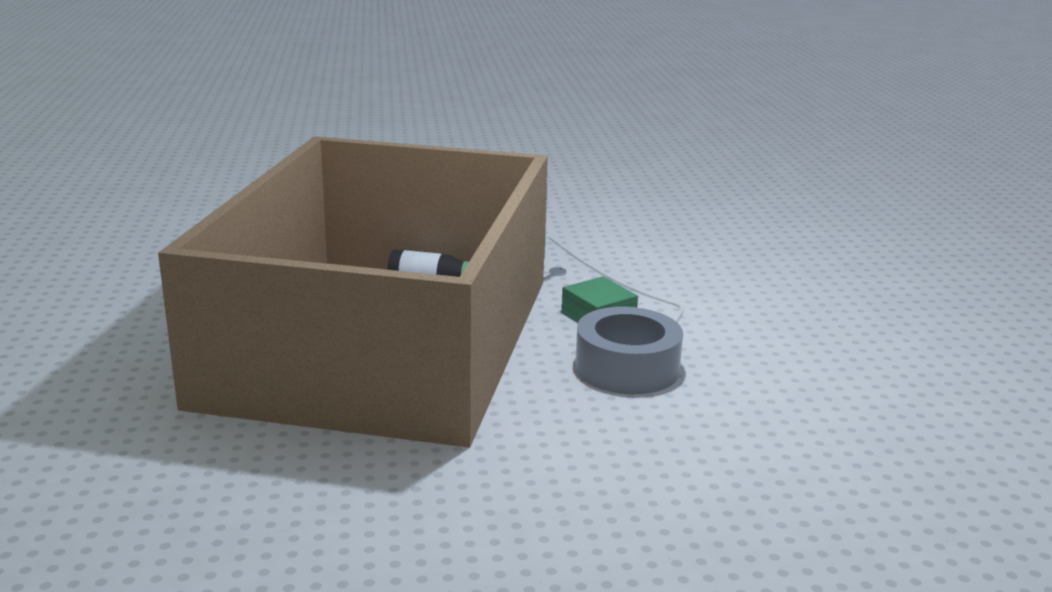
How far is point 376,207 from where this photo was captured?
137.7 centimetres

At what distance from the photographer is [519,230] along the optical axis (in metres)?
1.174

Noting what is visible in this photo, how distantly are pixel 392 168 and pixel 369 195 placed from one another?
0.163 feet

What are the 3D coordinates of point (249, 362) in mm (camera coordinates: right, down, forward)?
(-266, 64, 1040)

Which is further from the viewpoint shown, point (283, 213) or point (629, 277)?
point (629, 277)

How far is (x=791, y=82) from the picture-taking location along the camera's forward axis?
2.442 meters

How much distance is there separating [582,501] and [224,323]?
0.377 metres

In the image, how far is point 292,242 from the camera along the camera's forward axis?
1.296 m

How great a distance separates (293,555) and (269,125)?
128.9 centimetres

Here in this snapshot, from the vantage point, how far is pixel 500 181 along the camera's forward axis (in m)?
1.330

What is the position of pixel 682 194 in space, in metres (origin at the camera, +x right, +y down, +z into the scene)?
(0.249, -0.161, 1.721)

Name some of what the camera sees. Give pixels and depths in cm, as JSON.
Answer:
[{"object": "box", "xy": [594, 297], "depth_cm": 126.8}]

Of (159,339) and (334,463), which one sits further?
(159,339)

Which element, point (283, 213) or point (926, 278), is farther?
point (926, 278)

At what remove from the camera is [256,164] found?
1802mm

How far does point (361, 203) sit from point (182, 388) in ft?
1.298

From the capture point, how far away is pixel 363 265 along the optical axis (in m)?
1.414

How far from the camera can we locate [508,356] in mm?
1188
